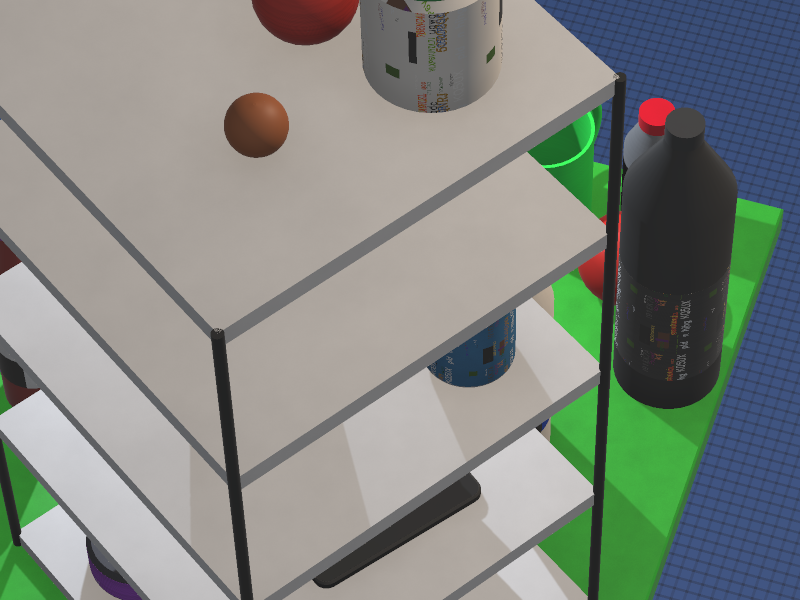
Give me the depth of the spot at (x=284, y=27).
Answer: 7 ft
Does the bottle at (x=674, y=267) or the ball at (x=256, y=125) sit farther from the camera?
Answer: The bottle
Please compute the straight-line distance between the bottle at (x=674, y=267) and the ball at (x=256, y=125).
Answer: 2 ft
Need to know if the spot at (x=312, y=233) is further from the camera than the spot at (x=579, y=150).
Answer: Nope
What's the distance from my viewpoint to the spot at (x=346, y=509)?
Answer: 7 ft
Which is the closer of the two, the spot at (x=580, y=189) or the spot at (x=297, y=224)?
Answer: The spot at (x=297, y=224)
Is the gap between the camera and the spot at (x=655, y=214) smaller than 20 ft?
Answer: Yep
